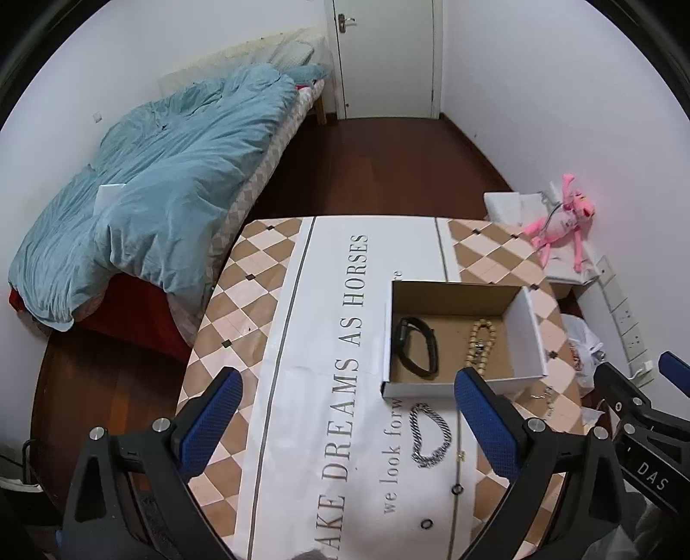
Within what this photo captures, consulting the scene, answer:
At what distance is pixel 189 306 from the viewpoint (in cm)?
41.3

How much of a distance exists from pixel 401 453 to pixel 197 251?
0.427 meters

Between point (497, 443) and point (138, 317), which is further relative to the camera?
point (138, 317)

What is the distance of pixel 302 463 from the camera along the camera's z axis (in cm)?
25.0

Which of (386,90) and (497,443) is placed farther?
(386,90)

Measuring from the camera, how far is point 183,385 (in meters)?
0.309

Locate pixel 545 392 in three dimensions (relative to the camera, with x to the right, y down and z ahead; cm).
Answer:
(26.6, 13.3, 26.2)

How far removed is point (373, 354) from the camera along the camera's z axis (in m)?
0.324

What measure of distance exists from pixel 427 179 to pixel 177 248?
1.337 metres

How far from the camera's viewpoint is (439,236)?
0.434 meters

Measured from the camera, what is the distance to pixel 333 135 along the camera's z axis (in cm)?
180.2

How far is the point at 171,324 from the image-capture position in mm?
461

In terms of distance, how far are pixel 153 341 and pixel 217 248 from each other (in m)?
0.310

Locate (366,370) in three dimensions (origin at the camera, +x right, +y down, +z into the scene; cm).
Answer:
(2.4, 9.4, 31.3)

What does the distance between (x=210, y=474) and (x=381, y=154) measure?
175.6cm

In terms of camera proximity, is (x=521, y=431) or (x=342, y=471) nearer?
(x=521, y=431)

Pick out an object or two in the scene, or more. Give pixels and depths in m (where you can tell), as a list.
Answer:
- black wristband [416,347]: 0.322 m
- table [268,302]: 0.382 m
- wooden bead bracelet [481,343]
- blue duvet [164,194]: 0.366 m
- thick silver chain [429,435]
- open cardboard box [524,328]: 0.269 m

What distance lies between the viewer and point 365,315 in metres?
0.358
